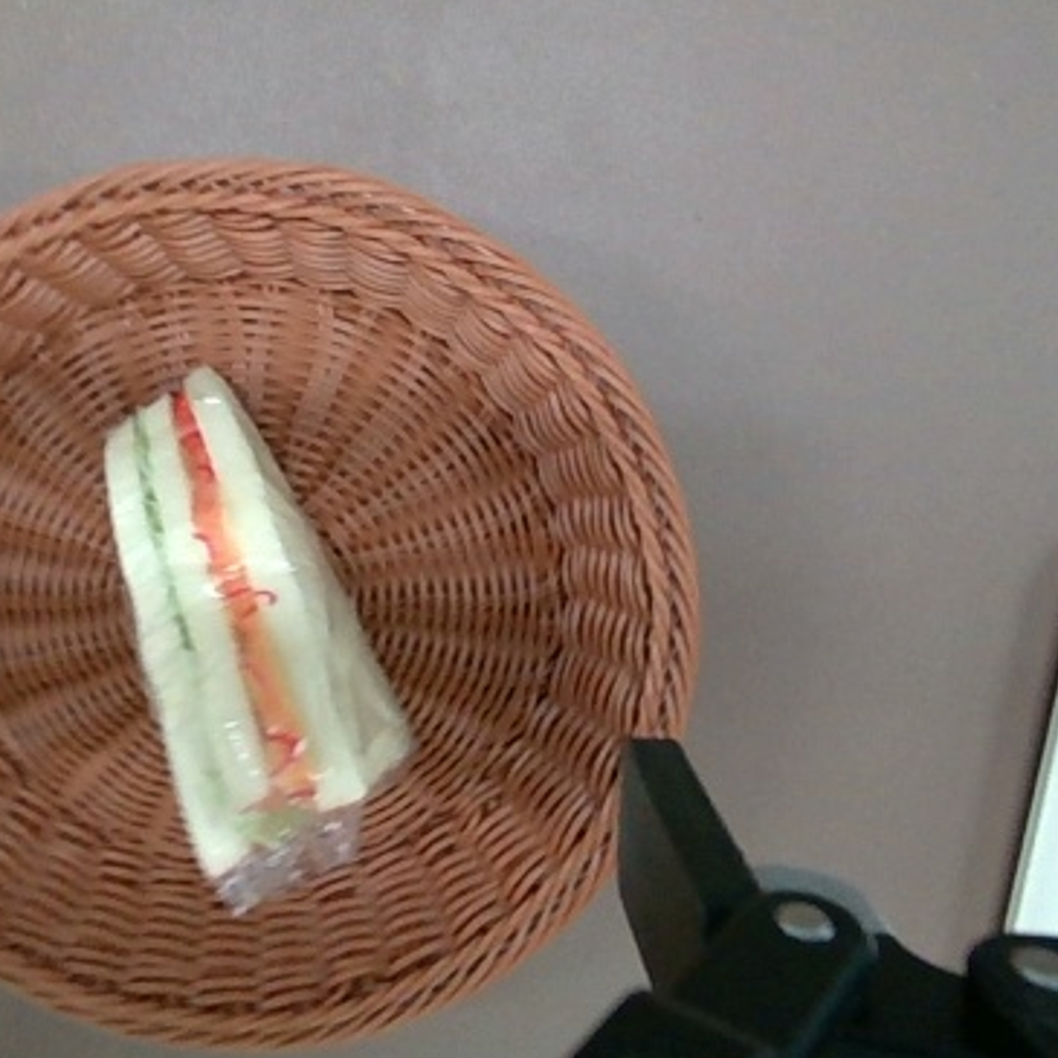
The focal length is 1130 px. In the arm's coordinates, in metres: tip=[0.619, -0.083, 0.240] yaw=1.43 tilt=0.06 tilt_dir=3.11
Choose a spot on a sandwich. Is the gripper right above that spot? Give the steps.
Sandwich: pixel (236, 627)
Where the gripper would land: (347, 480)
Offset right in the picture ≈ -0.029 m
Offset up in the picture ≈ -0.027 m
Picture right, in the arm's axes = (cos(yaw), sin(yaw)) = (cos(1.43), sin(1.43)) = (0.140, 0.990)
Picture up, in the arm's axes = (-sin(yaw), cos(yaw)) = (-0.990, 0.140)
Move = offset right · picture right + offset up · picture up = -0.029 · (0.140, 0.990) + (-0.027) · (-0.990, 0.140) = (0.023, -0.032) m
New position = tip + move = (0.619, -0.083) + (0.023, -0.032) = (0.642, -0.115) m
Distance to move = √(0.023² + (-0.032)²) = 0.039 m
Lined up (within 0.02 m)? 0.039 ≥ 0.02, so no
